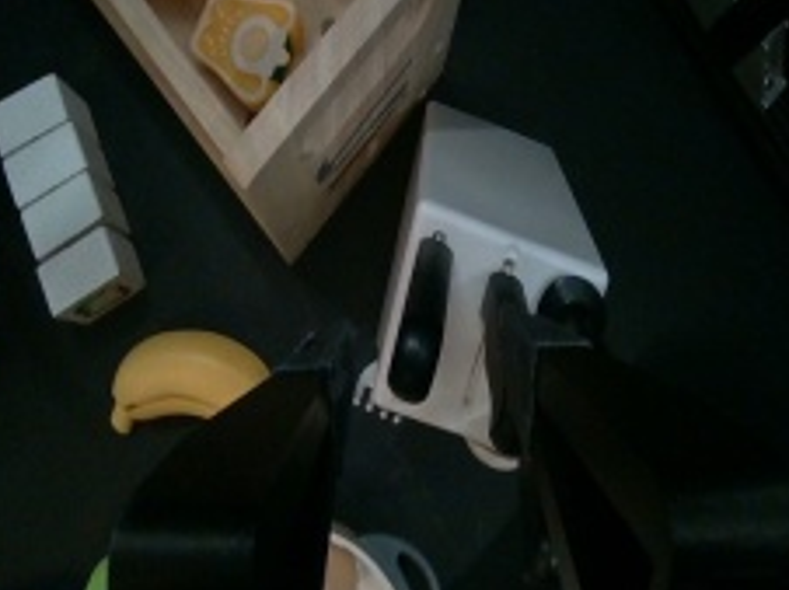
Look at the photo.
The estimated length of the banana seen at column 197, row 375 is 7.3 centimetres.
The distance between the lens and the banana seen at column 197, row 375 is 27.0 centimetres.
